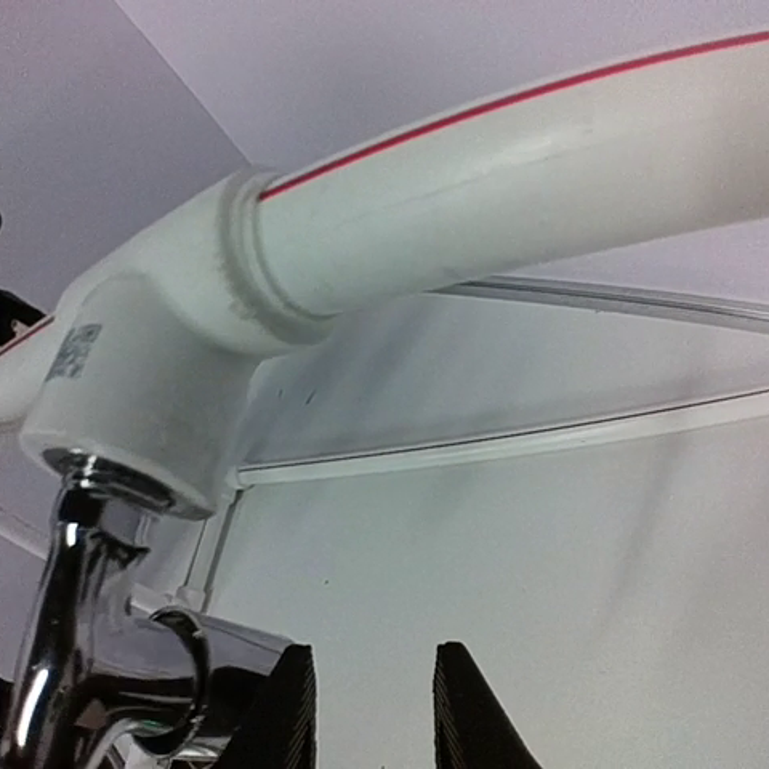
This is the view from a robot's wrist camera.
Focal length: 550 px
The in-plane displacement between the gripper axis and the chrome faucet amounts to 5 cm to the left and 1 cm down.
